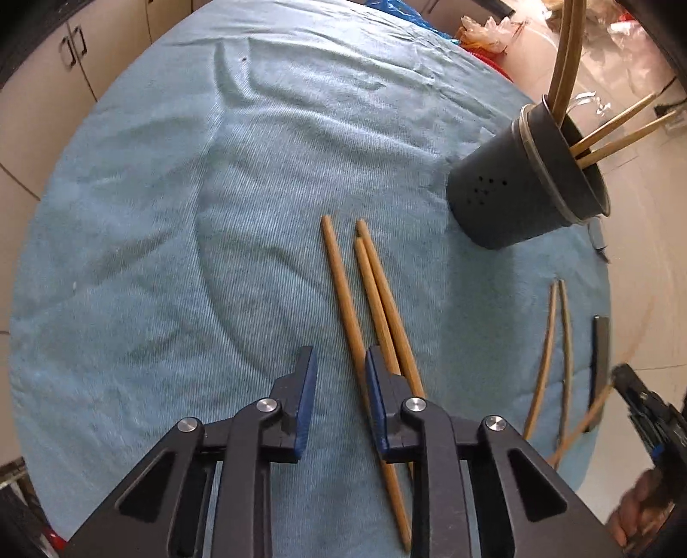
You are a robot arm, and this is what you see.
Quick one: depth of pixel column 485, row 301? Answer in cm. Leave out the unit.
16.9
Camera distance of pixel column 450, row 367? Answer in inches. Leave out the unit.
6.0
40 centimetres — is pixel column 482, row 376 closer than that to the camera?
Yes.
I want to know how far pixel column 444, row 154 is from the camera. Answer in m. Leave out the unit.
0.184
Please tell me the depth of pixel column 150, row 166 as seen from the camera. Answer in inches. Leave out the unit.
4.6
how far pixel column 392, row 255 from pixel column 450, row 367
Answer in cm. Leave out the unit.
8.0
